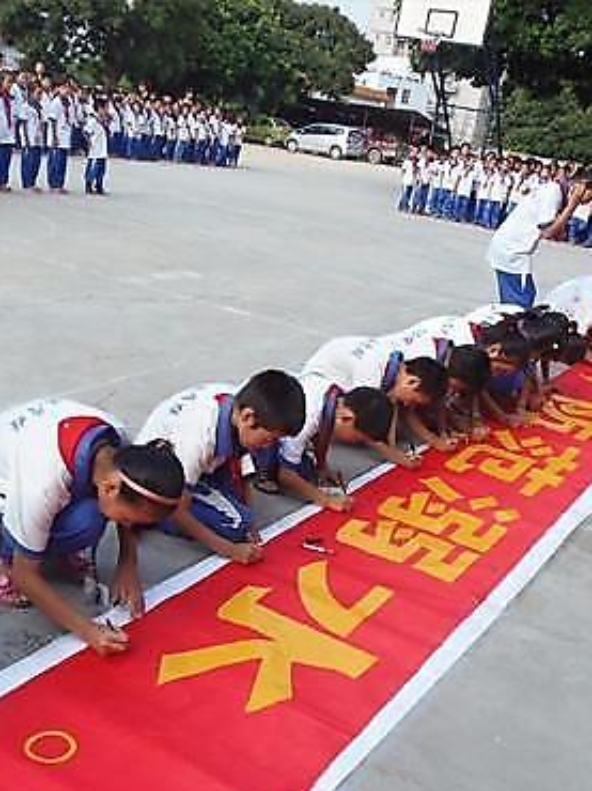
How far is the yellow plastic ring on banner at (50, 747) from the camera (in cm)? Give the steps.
Edges: (22, 747), (78, 747)
Actual size ≈ 12.3 cm
Apparent size = 78 - 22 = 56 px
Focal length ≈ 970 px
Distance = focal length * actual size / apparent size = 970 * 12.3 / 56 = 213.1 cm
